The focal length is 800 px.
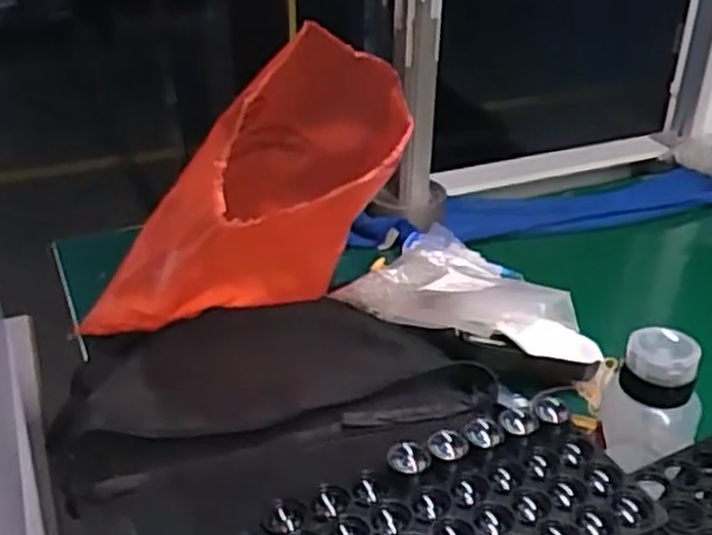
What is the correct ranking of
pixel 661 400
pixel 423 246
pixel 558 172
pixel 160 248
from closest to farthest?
pixel 661 400
pixel 160 248
pixel 423 246
pixel 558 172

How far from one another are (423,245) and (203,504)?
1.140 feet

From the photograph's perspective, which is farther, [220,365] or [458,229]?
[458,229]

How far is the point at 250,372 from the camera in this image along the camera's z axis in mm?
603

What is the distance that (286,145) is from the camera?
2.256 ft

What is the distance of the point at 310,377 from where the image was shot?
59.7 cm

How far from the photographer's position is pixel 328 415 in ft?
1.789

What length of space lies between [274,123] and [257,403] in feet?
0.782

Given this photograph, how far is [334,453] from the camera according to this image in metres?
0.532

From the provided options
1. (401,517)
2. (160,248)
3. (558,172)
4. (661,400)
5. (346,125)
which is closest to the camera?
(401,517)

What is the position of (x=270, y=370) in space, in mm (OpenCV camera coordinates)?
(-65, 78, 605)

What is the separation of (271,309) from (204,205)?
0.519 feet

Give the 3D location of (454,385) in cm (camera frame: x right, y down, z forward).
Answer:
(7.2, 8.6, 57.8)

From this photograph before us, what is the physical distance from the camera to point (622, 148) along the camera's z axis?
41.46 inches

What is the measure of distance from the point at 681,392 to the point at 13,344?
847 millimetres

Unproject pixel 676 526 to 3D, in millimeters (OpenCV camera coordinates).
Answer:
(177, 142, 425)

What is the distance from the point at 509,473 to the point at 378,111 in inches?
11.92

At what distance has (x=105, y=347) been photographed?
25.89 inches

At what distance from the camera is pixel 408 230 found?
31.90 inches

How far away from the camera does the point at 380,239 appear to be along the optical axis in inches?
32.24

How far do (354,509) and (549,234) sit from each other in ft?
1.700

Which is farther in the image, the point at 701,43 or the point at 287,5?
the point at 287,5

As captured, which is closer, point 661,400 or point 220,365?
point 661,400
